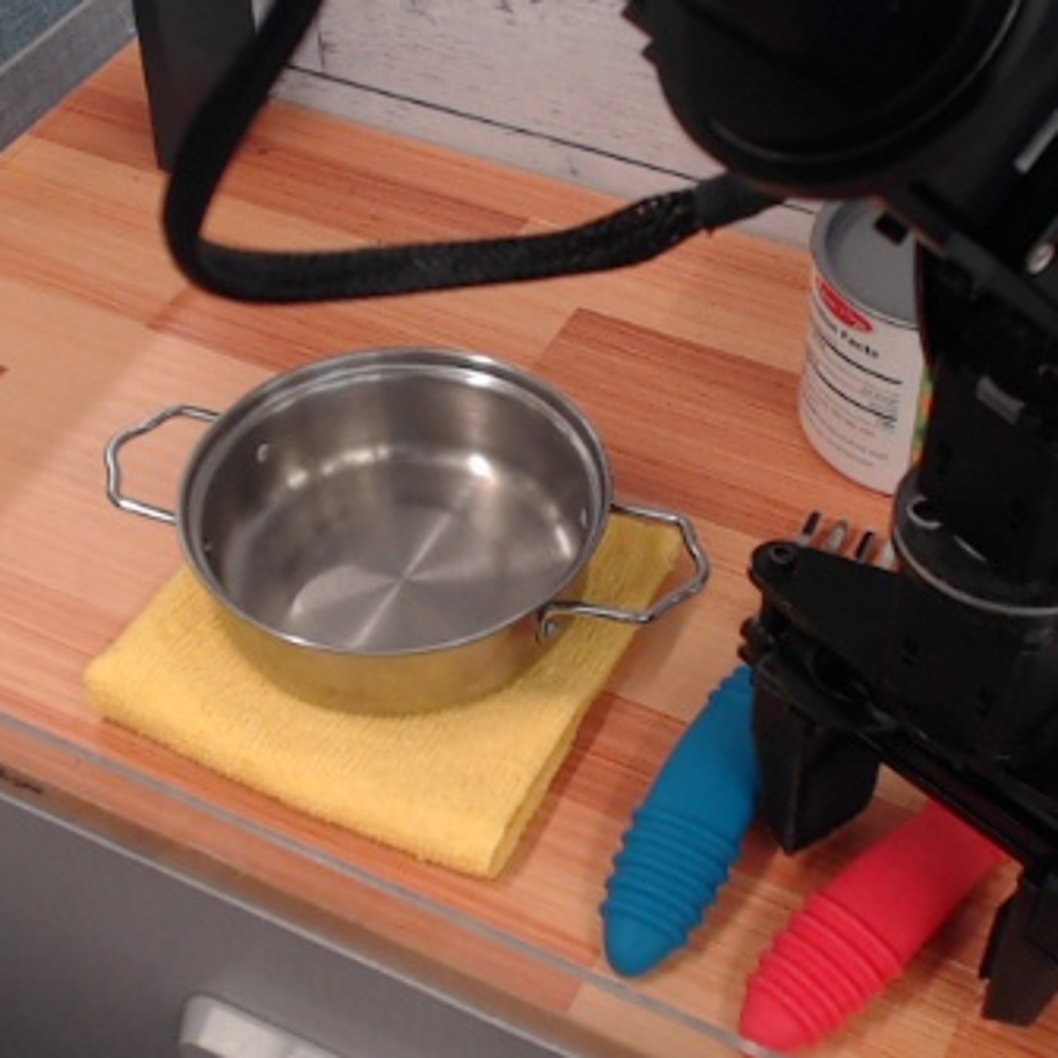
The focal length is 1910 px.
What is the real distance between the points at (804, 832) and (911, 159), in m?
0.22
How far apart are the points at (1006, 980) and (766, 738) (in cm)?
6.4
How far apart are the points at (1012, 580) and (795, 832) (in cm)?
10.7
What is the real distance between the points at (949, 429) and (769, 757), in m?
0.10
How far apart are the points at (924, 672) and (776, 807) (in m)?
0.07
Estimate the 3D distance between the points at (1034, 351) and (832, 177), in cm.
9.6
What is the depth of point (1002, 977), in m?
0.36
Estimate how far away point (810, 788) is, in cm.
38.6
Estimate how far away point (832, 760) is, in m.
0.39
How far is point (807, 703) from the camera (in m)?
0.37
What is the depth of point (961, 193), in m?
0.23
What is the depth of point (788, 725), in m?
0.37
